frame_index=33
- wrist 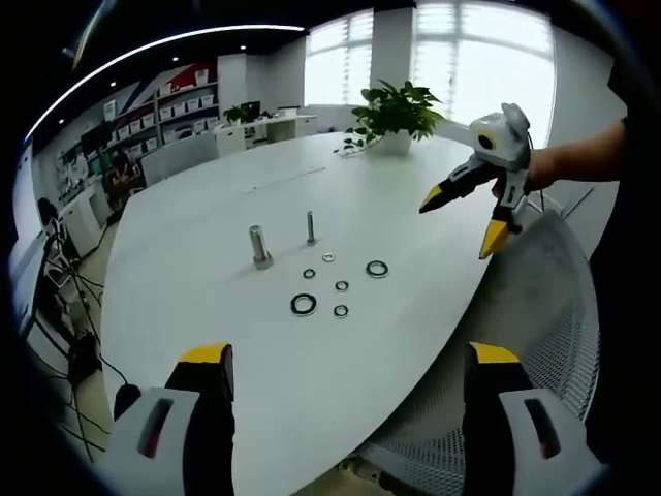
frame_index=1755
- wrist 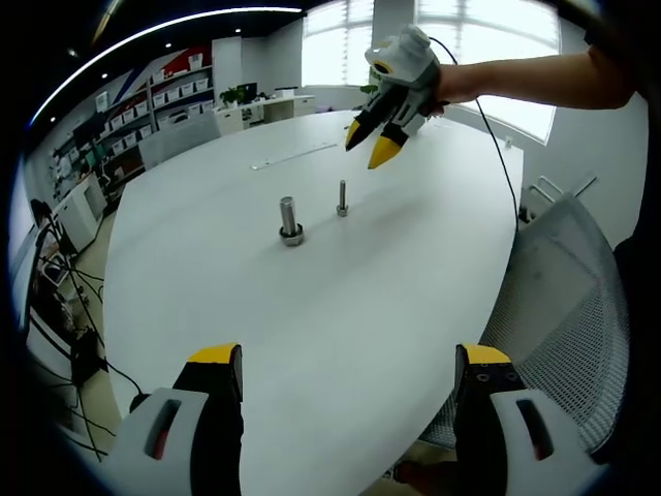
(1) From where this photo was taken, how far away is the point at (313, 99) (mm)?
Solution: around 2278 mm
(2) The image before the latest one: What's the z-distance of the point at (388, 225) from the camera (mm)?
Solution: around 432 mm
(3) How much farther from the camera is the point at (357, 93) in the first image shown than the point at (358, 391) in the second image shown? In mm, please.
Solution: 2073 mm
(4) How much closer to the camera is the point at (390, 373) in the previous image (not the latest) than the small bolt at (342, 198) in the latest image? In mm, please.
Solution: 119 mm
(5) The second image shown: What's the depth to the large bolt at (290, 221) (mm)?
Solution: around 276 mm
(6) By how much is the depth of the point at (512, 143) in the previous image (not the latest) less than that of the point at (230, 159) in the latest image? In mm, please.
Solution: 385 mm
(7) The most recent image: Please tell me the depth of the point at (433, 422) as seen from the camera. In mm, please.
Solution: around 140 mm
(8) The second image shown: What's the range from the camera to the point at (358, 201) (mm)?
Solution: around 384 mm
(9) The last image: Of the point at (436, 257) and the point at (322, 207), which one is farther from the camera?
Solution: the point at (322, 207)
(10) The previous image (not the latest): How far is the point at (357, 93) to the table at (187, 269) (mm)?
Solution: around 2855 mm
